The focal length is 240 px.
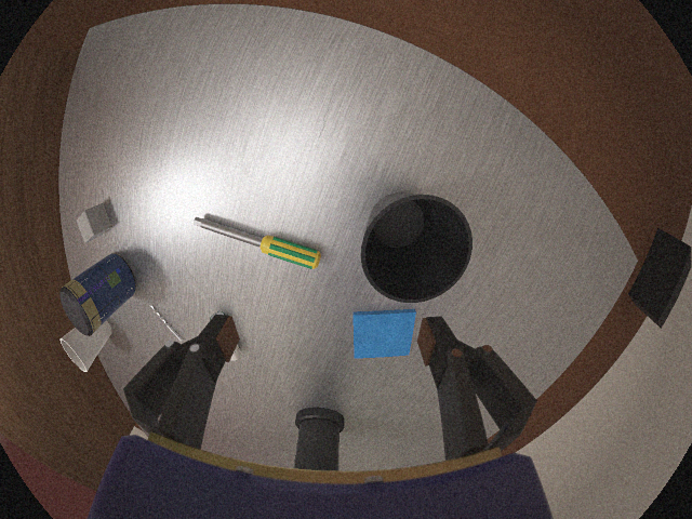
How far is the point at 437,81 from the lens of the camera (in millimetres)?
172

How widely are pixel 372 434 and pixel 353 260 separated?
40.3 cm

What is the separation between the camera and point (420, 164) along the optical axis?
20.7cm

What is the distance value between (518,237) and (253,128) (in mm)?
306

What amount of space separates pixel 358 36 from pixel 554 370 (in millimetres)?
665

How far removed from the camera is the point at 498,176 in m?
0.21

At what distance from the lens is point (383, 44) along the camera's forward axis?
158 mm

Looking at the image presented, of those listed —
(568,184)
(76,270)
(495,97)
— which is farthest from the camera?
(76,270)

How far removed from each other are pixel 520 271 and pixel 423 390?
0.788ft

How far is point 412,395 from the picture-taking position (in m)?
0.35

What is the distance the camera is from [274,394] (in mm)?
352

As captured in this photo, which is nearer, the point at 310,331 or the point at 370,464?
the point at 310,331

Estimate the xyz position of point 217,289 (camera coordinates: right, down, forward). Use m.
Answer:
(-0.155, 0.036, 0.265)

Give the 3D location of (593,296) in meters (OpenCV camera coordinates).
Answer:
(0.452, 0.068, 0.277)

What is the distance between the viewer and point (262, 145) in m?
0.20

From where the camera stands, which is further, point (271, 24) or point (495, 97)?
point (495, 97)

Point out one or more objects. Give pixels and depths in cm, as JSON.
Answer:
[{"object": "tile", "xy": [383, 333], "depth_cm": 28.1}, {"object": "cup", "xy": [415, 247], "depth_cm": 22.7}, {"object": "screwdriver", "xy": [267, 244], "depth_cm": 22.1}, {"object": "cube", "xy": [93, 223], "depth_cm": 19.4}, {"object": "can", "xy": [97, 293], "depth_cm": 18.8}]

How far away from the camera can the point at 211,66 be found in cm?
16.0
